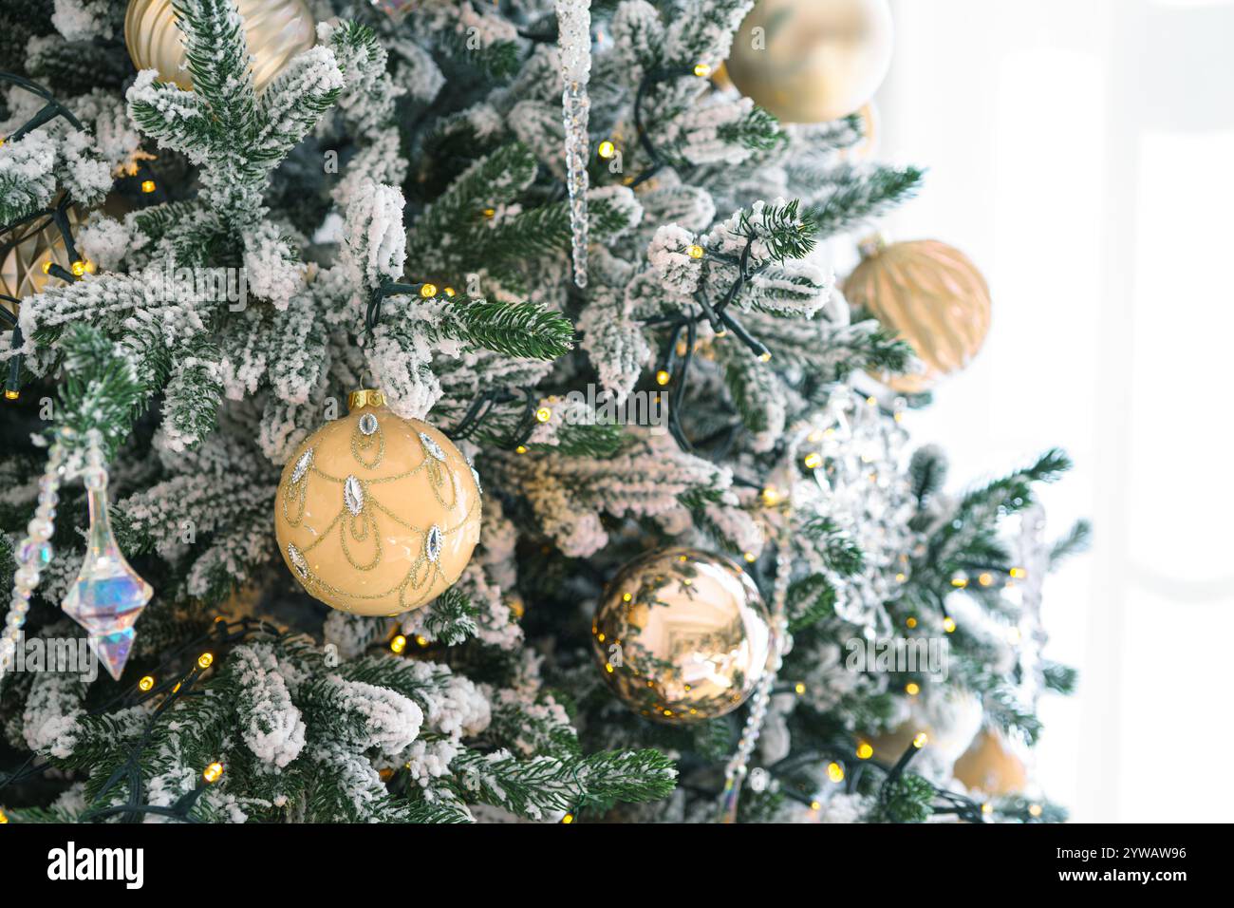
Okay, and how long is the clear beaded icicle ornament @ [105, 577] (m)? Leave out the unit. Answer: 0.086
Depth to the gold glass bauble @ [378, 512], please. Answer in m. Leave out the unit. Answer: 0.576
width of the gold glass bauble @ [378, 512] (m)? Leave out the unit. Answer: 0.084
What gripper opening do I need for the clear beaded icicle ornament @ [105, 577] (m)? Leave out the unit. Answer: 0.027
Work out how far the clear beaded icicle ornament @ [105, 577] is from the camera's viewpoint. Answer in m. Leave out the unit. Answer: 0.504
